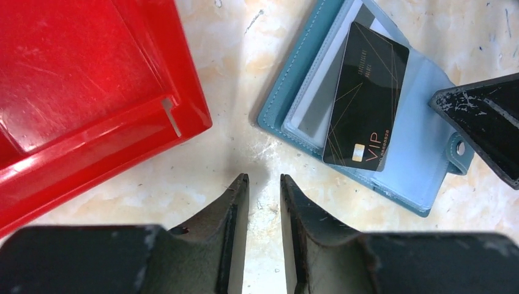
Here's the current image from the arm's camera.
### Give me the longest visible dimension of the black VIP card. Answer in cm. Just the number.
8.6

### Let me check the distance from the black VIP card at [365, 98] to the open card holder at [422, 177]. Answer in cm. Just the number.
8.1

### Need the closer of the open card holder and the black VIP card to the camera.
black VIP card

